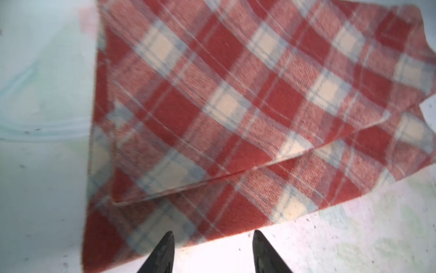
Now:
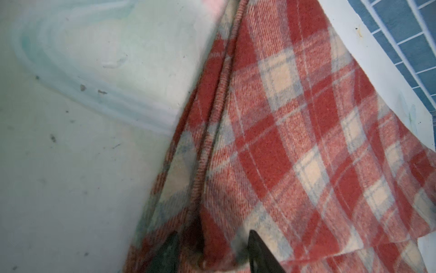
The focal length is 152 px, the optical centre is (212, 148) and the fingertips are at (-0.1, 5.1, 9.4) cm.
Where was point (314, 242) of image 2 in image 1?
[230, 159]
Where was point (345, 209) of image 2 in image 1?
[281, 120]
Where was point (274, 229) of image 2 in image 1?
[185, 161]
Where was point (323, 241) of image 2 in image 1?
[243, 155]
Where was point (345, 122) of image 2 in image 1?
[253, 44]
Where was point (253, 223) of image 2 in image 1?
[164, 163]
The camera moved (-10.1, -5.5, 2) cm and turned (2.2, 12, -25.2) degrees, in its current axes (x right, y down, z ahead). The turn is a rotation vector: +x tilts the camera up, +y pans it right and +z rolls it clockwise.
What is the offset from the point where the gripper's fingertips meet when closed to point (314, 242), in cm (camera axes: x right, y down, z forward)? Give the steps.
Match in image 1: (230, 159)
Lens distortion: small
Corrected for the turn = (230, 159) rotated by (-2.2, -12, 25.2) degrees = (191, 164)
Shift in x = 191 − 314 = -123 px
Pixels from centre = 191 − 212 = -21 px
Depth = (focal length × move right − pixels from centre × move ahead) ÷ shift = (152 × (-10.1) − (-21) × 2) ÷ (-123) = (-1535.2 − (-42)) ÷ (-123) = -1493.2 ÷ (-123) = 12.1 cm
Right of the camera ≈ 8.1 cm
Down from the camera ≈ 6.9 cm
Offset = (right, down, depth) − fingertips = (8.1, 6.9, 12.1) − (-0.1, 5.1, 9.4) = (8.2, 1.8, 2.7) cm
Would the fingertips close on that exact spot? no
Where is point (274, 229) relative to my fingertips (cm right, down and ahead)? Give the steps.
Match in image 1: (185, 161)
Lens distortion: small
Corrected for the turn = (185, 161) rotated by (-2.2, -12, 25.2) degrees = (147, 147)
Shift in x = 147 − 274 = -127 px
Pixels from centre = 147 − 212 = -65 px
Depth = (focal length × move right − pixels from centre × move ahead) ÷ shift = (152 × (-10.1) − (-65) × 2) ÷ (-127) = (-1535.2 − (-130)) ÷ (-127) = -1405.2 ÷ (-127) = 11.1 cm
Right of the camera ≈ 4.5 cm
Down from the camera ≈ 5.5 cm
Offset = (right, down, depth) − fingertips = (4.5, 5.5, 11.1) − (-0.1, 5.1, 9.4) = (4.6, 0.4, 1.7) cm
Would the fingertips close on that exact spot? maybe
